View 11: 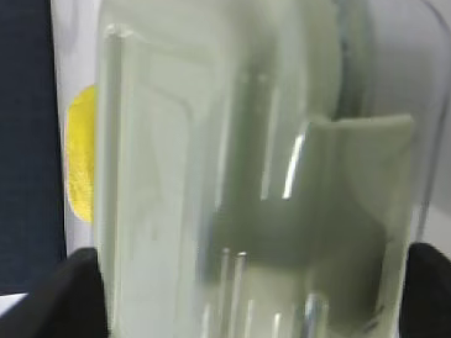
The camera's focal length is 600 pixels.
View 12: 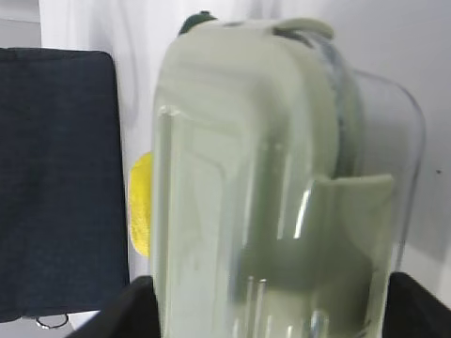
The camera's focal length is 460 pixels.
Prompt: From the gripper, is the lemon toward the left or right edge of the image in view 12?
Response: left

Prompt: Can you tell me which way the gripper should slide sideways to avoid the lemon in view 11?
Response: right

